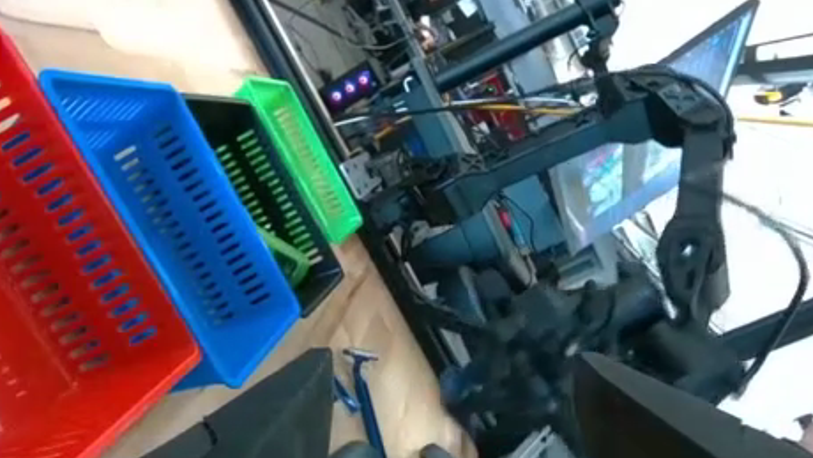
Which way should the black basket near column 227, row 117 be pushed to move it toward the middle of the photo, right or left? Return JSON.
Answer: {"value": "right"}
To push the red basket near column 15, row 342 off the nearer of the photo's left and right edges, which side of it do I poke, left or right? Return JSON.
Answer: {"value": "right"}
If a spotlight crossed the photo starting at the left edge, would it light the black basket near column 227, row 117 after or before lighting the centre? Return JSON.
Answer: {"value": "before"}
